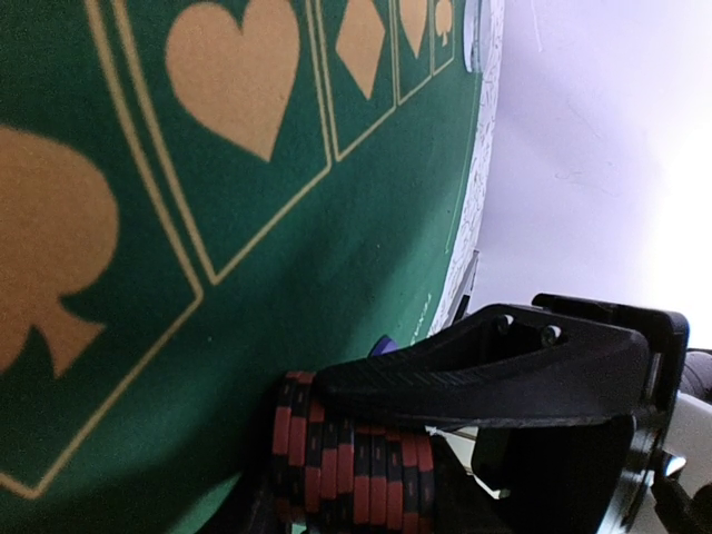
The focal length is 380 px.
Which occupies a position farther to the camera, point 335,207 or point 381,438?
point 335,207

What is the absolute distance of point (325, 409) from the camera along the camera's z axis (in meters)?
0.08

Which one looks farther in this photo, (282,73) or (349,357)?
(349,357)

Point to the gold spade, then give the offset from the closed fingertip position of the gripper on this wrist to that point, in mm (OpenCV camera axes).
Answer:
(46, 239), offset (-34, -54, -61)

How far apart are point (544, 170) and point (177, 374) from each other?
1.912ft

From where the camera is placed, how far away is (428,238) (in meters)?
0.21

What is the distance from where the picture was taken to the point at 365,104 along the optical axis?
0.319ft

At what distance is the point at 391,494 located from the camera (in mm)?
66

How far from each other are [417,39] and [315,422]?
0.13 m

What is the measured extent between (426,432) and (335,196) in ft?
0.20

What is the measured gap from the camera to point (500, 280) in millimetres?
643

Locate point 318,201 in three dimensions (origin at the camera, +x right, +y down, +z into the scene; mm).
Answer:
(-8, -14, 87)

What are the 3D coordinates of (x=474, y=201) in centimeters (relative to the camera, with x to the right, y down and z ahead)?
(13.7, -6.8, 41.1)

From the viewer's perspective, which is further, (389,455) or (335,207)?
(335,207)

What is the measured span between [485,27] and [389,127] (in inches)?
9.56

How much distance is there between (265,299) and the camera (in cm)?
7.7

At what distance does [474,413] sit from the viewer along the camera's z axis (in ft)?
0.24

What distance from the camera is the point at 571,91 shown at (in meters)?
0.44
